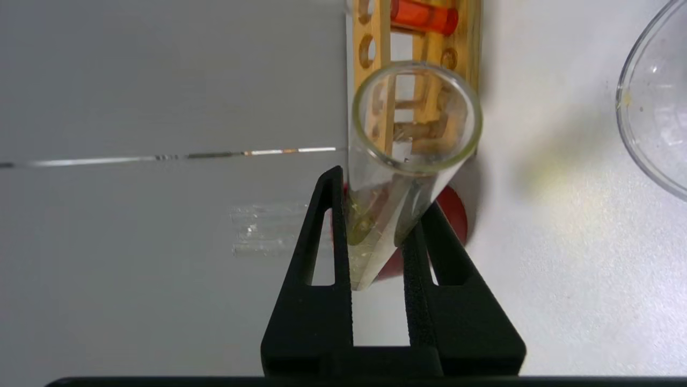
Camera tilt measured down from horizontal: 26°
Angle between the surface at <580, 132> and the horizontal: 0°
